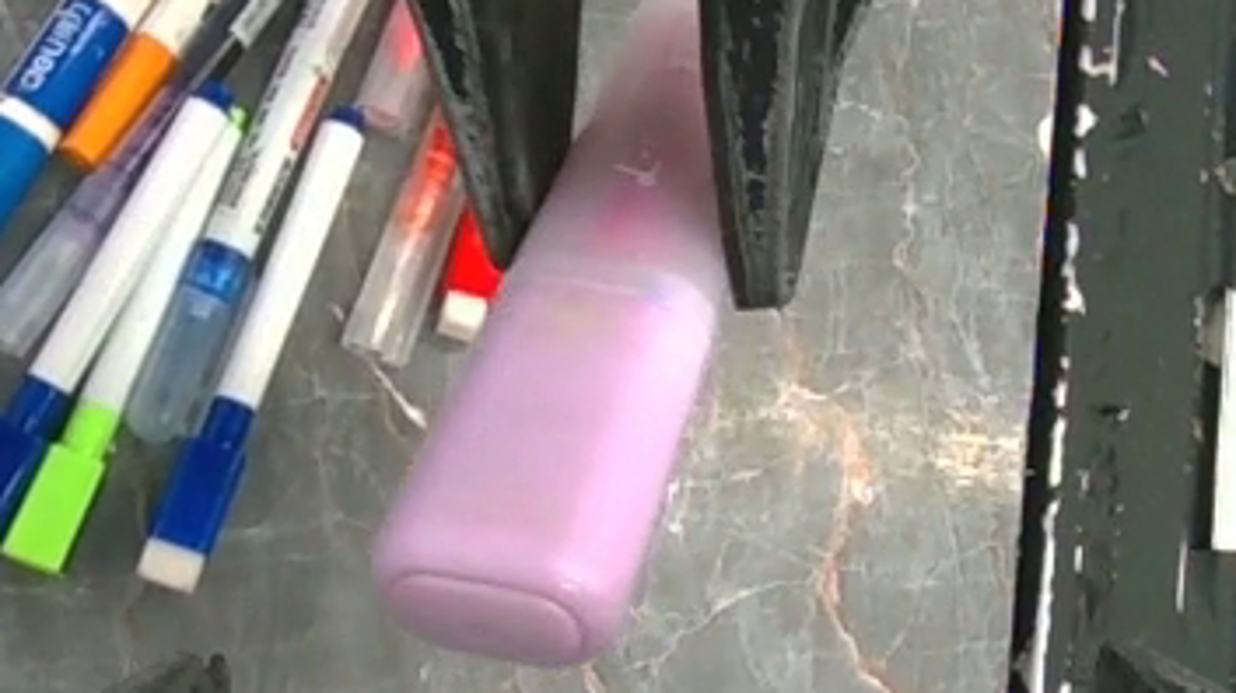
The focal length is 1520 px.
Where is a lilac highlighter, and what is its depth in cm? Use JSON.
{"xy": [523, 526], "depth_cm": 12.9}
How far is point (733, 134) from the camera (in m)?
0.150
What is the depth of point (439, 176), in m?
0.339
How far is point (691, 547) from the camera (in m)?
0.349
